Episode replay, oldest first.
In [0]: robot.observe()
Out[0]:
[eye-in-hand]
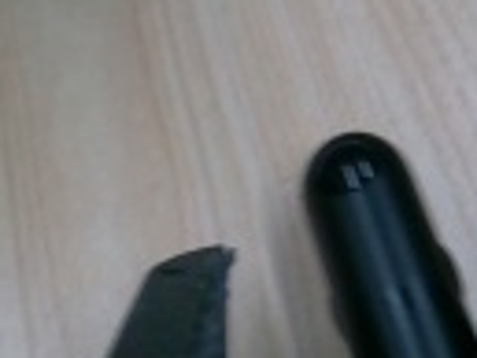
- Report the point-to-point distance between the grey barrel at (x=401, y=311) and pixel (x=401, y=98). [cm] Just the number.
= 5
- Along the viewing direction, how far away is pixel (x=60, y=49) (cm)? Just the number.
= 14
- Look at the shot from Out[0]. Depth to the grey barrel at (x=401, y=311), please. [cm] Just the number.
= 9
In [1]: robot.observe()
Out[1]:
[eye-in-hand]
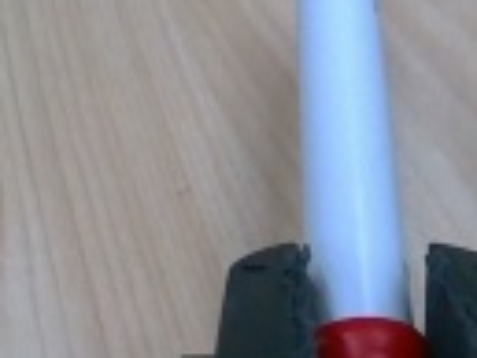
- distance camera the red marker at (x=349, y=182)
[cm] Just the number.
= 11
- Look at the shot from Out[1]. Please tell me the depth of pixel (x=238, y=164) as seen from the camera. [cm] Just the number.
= 16
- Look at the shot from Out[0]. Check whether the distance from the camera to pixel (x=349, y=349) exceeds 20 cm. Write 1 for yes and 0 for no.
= 0
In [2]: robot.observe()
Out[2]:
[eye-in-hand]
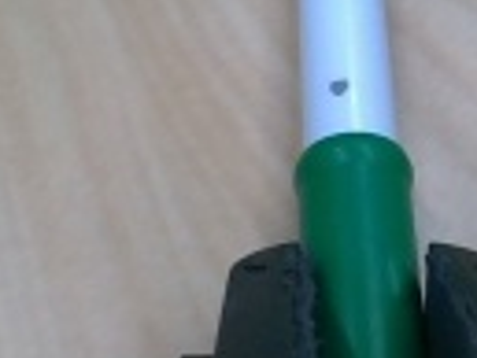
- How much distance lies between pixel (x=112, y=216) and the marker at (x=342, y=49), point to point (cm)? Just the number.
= 4
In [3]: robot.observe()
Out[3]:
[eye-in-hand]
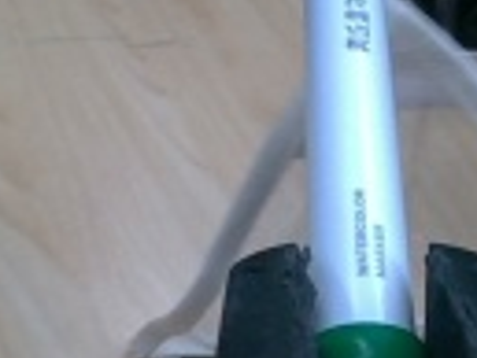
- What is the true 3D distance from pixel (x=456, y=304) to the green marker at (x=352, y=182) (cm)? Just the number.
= 4
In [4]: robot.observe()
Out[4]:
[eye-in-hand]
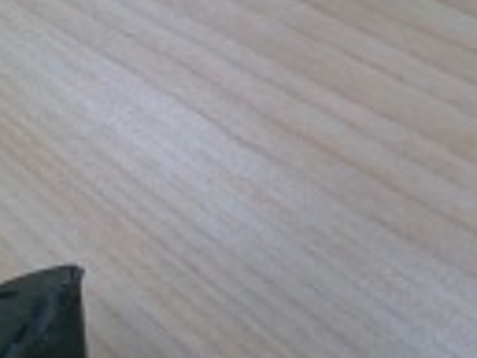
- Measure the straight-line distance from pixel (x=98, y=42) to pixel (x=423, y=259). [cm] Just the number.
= 7
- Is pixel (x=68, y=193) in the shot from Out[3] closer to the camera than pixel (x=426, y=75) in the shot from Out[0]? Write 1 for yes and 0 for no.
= 0
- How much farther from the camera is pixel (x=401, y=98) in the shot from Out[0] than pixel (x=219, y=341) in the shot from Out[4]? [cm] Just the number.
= 2
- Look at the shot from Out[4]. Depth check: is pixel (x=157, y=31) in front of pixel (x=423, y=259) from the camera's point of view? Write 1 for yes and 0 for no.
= 0
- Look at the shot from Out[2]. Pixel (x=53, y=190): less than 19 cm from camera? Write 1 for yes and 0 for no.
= 1
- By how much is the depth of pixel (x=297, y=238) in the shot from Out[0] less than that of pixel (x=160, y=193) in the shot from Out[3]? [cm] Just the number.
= 32
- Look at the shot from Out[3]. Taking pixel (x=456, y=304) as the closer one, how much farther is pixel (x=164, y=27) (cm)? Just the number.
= 46
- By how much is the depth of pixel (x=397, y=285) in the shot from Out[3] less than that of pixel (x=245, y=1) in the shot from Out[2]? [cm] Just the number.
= 5
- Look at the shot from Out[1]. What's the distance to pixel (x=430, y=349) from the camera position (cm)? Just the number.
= 9
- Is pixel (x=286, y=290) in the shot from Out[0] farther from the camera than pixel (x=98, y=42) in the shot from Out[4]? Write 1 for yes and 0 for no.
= 0
